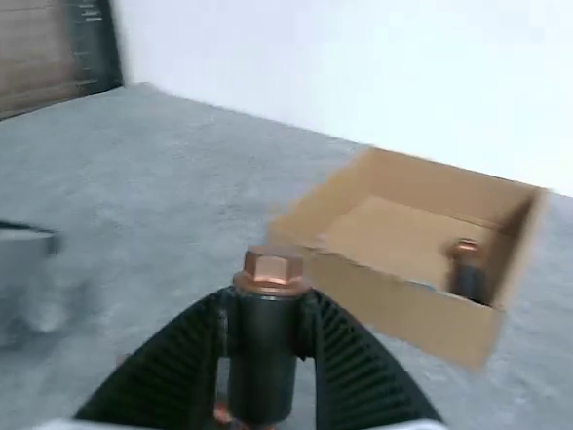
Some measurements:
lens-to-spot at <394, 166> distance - 39cm
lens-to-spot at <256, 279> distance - 11cm
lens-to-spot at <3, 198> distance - 43cm
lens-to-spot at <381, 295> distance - 26cm
